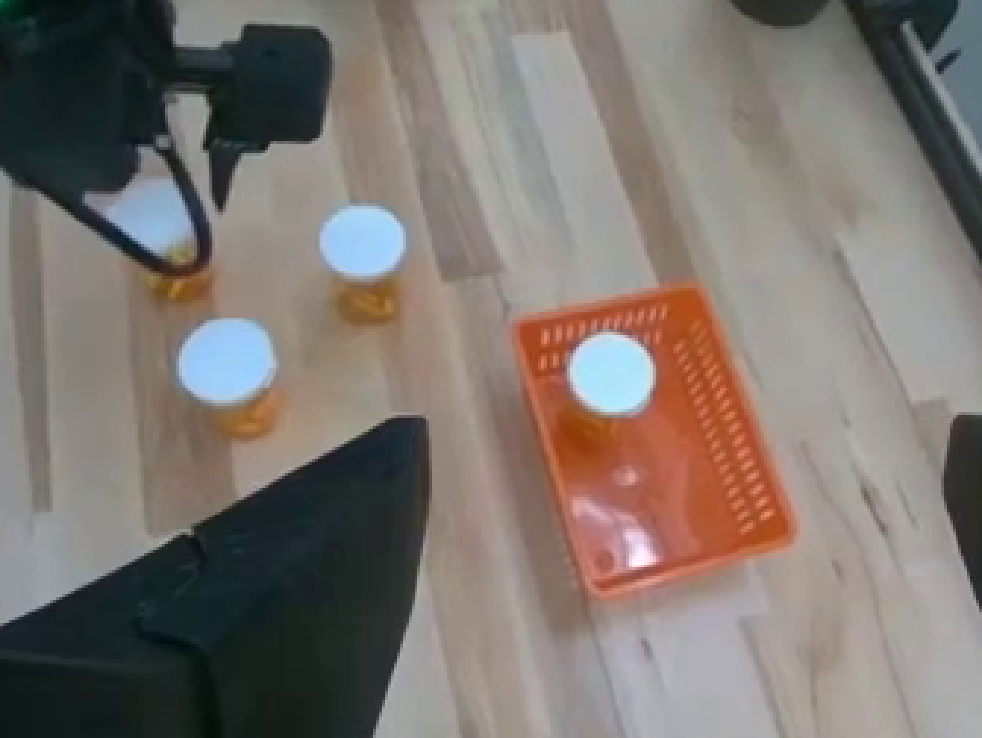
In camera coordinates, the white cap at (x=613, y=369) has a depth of 49.3 centimeters.
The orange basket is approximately 11.6 centimeters in width.
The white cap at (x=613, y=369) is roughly 4.4 centimeters across.
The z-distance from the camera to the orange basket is 53.6 centimeters.
